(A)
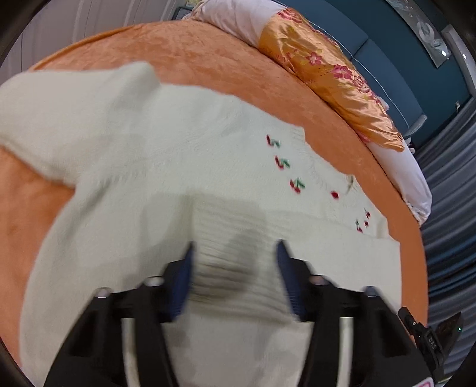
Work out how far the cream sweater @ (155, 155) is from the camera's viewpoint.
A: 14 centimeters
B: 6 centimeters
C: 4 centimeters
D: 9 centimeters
A
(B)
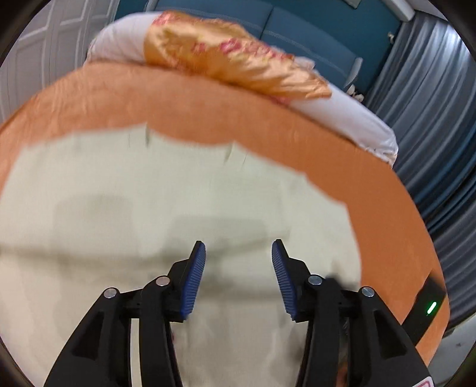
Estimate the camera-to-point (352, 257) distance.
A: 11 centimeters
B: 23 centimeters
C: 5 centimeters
B
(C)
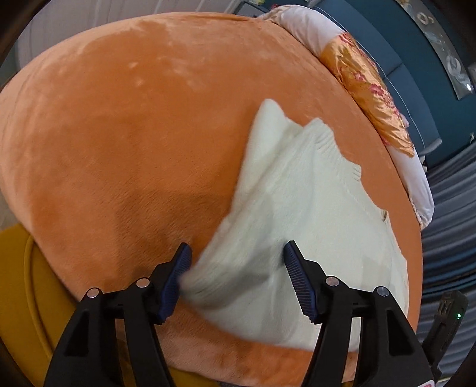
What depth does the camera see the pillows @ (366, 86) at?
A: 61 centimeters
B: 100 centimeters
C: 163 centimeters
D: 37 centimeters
A
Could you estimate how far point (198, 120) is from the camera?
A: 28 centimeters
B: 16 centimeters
B
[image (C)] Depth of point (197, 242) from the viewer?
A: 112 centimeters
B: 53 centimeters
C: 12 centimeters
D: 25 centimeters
C
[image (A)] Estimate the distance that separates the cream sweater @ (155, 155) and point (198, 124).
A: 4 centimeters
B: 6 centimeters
B
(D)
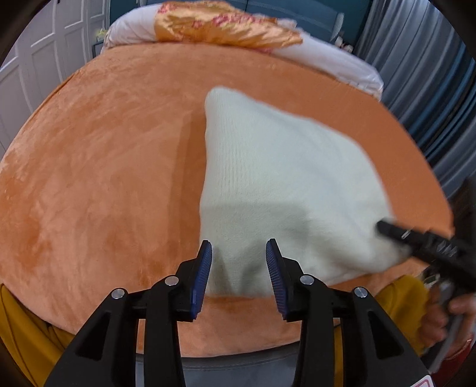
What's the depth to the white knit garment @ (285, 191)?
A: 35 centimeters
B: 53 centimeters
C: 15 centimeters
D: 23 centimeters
C
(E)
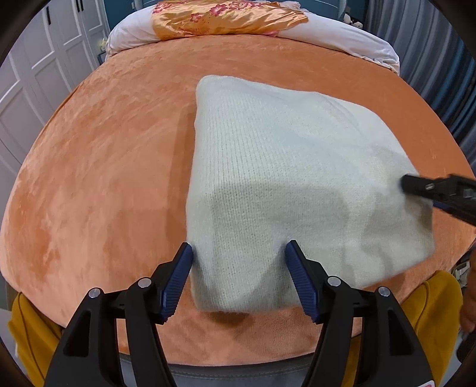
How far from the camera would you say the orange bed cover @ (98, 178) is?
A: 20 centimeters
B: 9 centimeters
A
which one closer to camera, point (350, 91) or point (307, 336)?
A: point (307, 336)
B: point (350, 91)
A
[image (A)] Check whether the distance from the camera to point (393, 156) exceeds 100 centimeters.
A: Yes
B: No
B
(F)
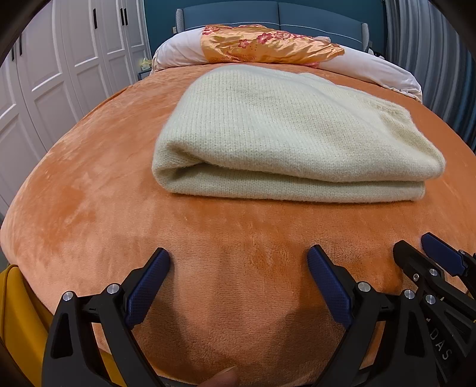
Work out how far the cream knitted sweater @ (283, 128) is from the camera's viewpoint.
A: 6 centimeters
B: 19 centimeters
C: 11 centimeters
C
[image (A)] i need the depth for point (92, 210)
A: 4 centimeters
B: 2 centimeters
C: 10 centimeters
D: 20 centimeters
C
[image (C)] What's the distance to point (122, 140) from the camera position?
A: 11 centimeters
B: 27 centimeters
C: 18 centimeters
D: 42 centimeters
A
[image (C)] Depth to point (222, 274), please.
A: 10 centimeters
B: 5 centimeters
A
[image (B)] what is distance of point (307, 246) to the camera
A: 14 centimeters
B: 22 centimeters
B
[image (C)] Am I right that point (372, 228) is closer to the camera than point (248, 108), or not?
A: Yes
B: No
B
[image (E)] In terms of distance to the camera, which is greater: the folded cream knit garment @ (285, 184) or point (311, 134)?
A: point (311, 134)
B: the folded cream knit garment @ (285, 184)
A
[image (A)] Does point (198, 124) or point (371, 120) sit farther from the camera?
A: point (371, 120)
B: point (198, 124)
A
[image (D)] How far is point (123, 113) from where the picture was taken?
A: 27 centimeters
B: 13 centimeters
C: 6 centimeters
A
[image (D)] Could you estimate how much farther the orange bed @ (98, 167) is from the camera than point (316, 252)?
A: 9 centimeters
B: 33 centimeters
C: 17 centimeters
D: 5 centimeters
D
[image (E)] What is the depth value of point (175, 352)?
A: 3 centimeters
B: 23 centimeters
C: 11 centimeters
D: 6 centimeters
C
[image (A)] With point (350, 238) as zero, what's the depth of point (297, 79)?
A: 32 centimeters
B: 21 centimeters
A
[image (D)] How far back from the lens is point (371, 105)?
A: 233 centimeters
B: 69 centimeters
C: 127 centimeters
B
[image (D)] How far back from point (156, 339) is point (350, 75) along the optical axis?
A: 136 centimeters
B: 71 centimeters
B
